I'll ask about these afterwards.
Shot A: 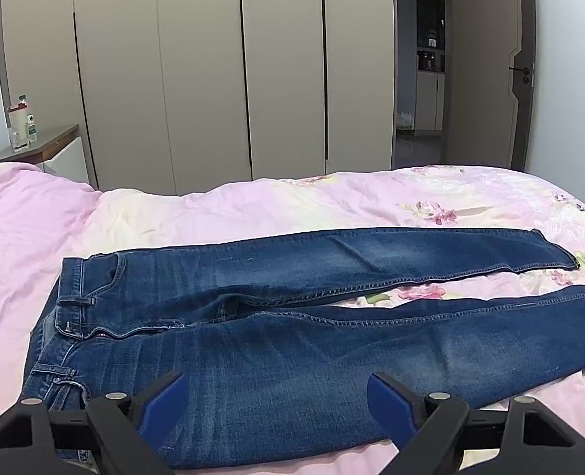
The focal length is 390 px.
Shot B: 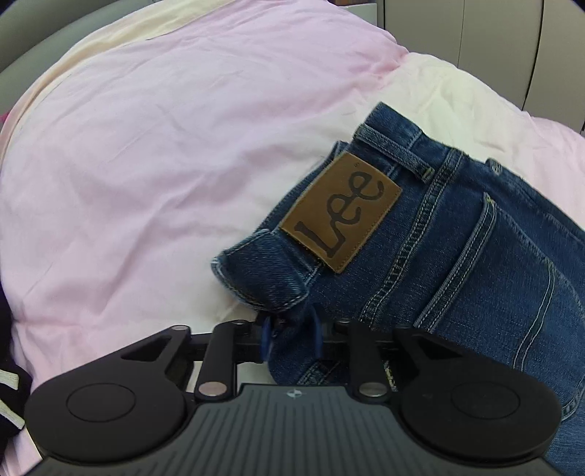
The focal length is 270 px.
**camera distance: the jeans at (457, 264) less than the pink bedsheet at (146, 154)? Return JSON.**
{"estimate": true}

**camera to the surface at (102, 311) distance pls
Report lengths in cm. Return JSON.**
{"estimate_cm": 17.0}

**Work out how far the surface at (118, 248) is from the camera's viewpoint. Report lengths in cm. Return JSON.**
{"estimate_cm": 19.1}

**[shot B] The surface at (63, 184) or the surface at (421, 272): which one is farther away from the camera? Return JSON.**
{"estimate": "surface at (63, 184)"}

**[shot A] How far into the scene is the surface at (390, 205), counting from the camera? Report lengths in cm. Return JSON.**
{"estimate_cm": 89.8}

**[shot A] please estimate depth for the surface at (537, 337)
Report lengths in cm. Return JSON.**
{"estimate_cm": 48.1}

